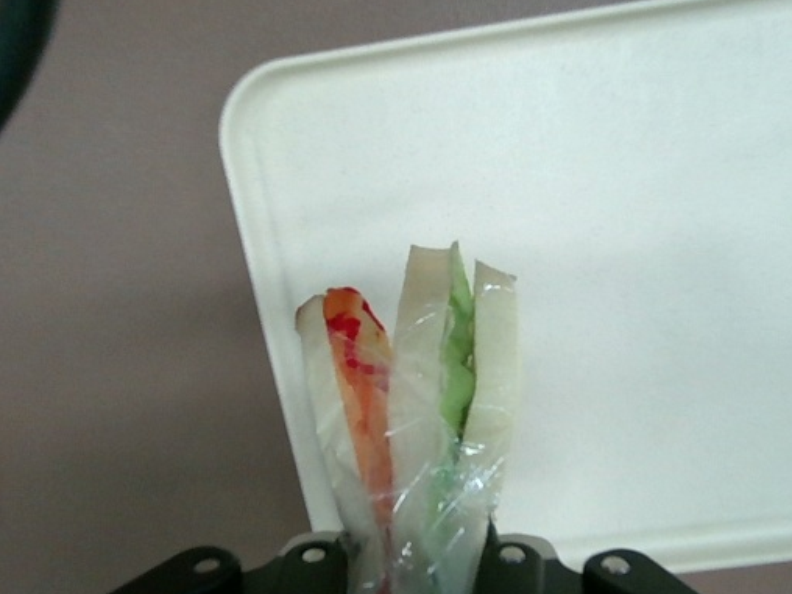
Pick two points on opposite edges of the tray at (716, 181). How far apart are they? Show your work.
Real size ≈ 28.2 cm
Edge pixels: (589, 11), (680, 569)
Apparent size = √((680 - 589)² + (569 - 11)²) = 565 px
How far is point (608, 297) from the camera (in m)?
0.29
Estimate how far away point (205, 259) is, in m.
0.29
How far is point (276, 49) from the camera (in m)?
0.27
